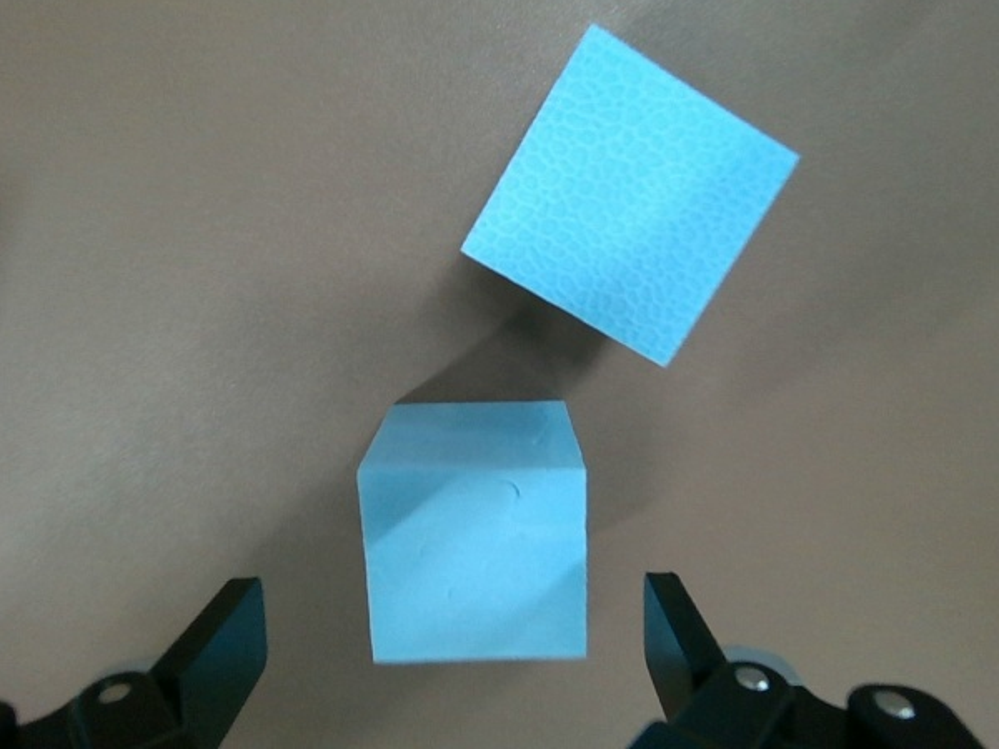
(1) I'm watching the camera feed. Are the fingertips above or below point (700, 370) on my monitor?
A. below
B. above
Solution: A.
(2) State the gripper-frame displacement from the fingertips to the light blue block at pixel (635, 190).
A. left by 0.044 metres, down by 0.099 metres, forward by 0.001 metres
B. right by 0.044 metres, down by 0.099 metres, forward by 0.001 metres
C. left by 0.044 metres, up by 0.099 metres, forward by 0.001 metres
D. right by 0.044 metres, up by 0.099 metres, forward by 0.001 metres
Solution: D.
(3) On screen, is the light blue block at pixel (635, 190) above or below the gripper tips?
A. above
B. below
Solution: A.
